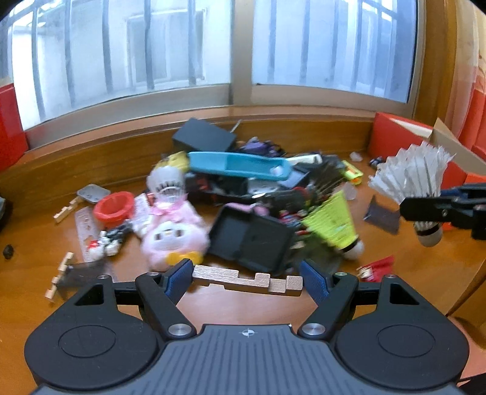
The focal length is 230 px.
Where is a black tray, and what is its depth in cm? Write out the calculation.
Pixel: (251, 243)
Opposite edges: (212, 227), (289, 253)
Size in pixels = sqrt((289 - 212)^2 + (253 - 227)^2) = 81 px
Physical size ≈ 9.7 cm
Distance = focal length * physical size / size in pixels = 230 * 9.7 / 81 = 27.5 cm
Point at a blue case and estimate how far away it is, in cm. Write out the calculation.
Pixel: (240, 166)
Opposite edges: (189, 160), (291, 170)
Size in pixels = sqrt((291 - 189)^2 + (170 - 160)^2) = 102 px
Physical size ≈ 14.9 cm
Distance = focal length * physical size / size in pixels = 230 * 14.9 / 102 = 33.6 cm
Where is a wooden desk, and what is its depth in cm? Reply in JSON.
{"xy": [230, 303], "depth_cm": 21.5}
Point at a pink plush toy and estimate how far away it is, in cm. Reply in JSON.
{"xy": [171, 237], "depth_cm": 23.2}
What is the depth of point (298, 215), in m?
0.292
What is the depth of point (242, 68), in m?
0.443
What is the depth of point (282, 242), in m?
0.247
